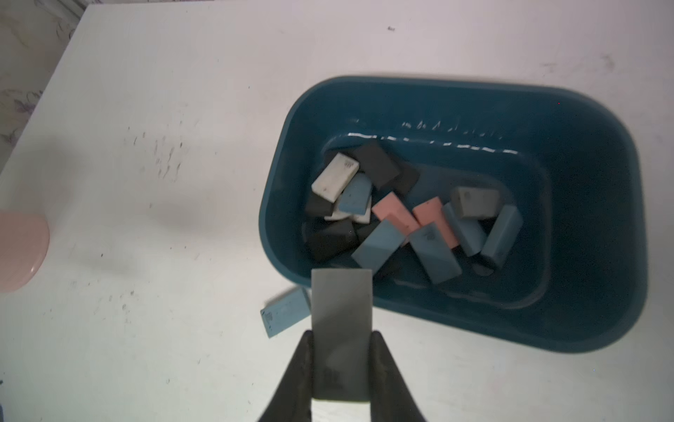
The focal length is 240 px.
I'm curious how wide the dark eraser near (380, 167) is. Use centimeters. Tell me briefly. Just about 2.7 cm.
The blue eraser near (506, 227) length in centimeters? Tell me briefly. Estimated 4.6 cm.
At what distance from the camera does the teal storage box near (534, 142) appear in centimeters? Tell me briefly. 20.2 cm from the camera.
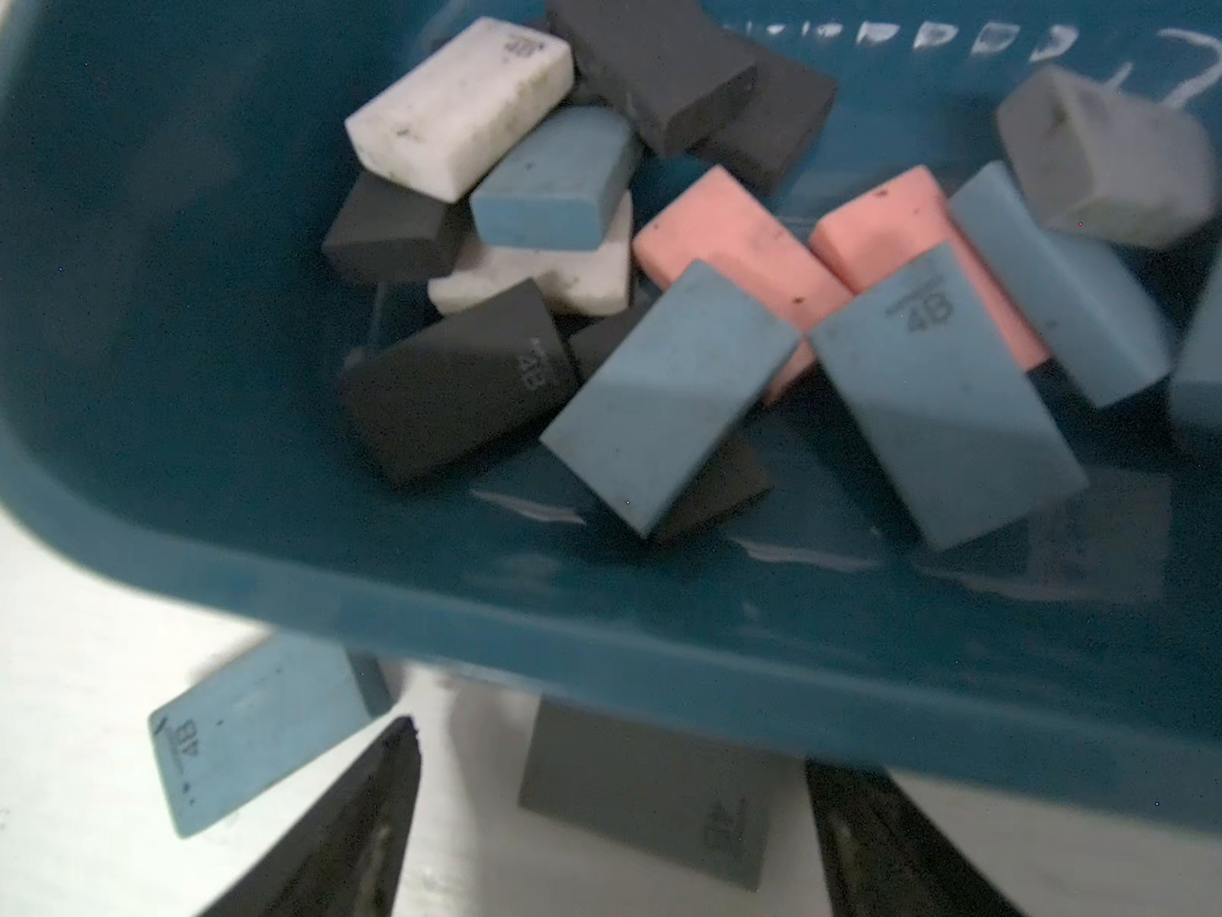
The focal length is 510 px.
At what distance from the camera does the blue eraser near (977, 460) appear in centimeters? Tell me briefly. 8.4 cm from the camera.
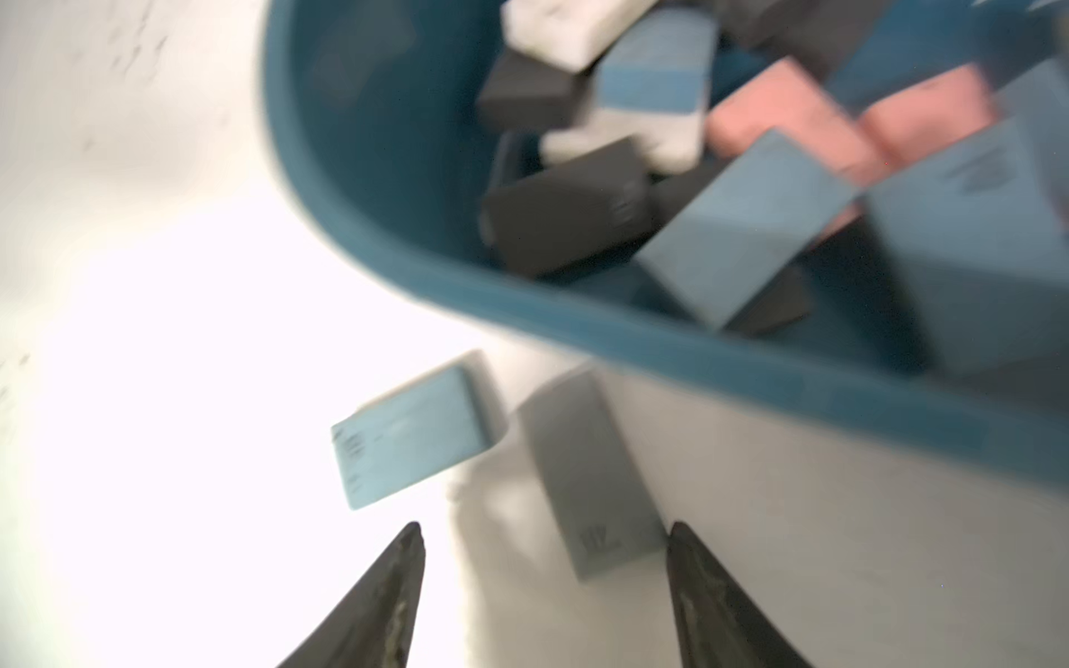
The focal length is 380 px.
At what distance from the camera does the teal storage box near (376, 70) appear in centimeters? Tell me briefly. 8.2 cm from the camera.
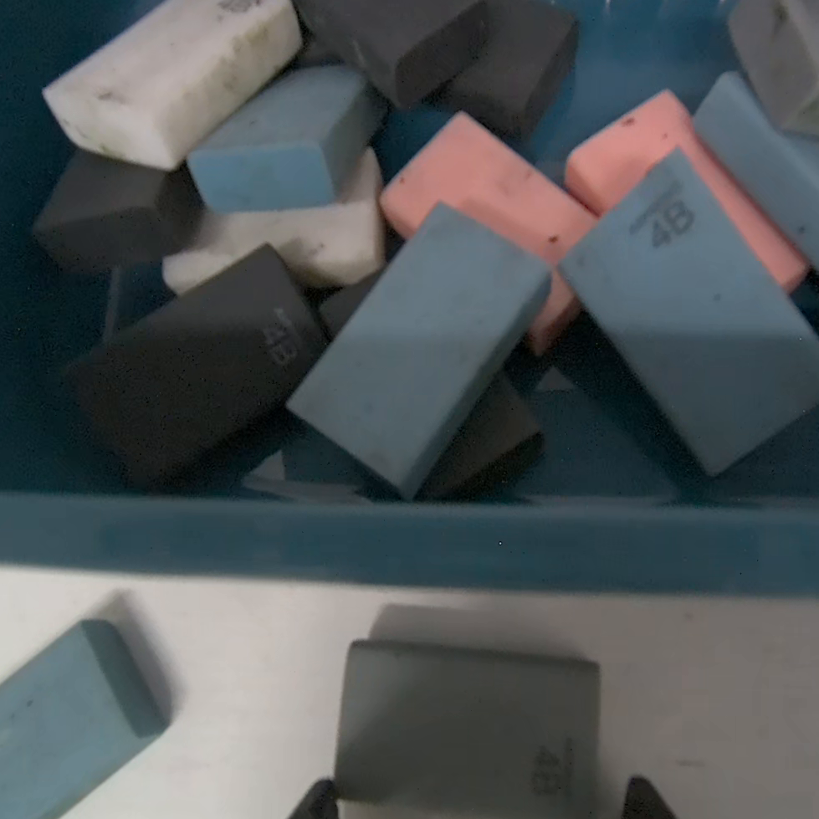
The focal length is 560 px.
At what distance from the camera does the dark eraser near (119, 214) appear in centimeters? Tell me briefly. 9.9 cm from the camera.
